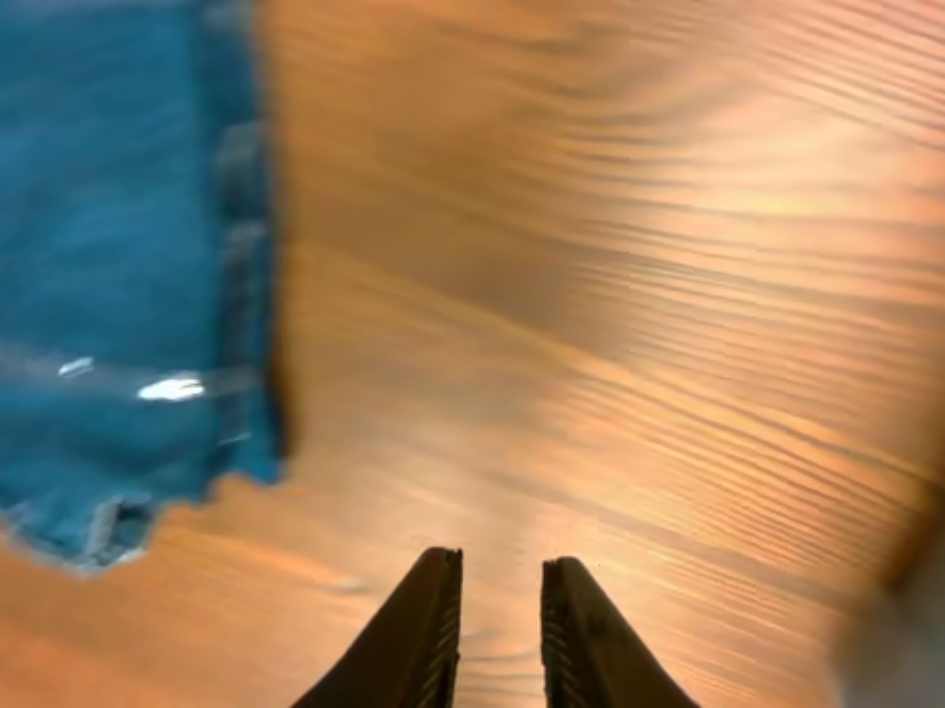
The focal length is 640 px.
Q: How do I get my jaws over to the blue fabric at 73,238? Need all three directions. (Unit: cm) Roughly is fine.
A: 17 cm to the left / 0 cm up / 18 cm forward
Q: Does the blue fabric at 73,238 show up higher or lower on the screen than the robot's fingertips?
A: higher
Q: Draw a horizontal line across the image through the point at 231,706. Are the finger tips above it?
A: yes
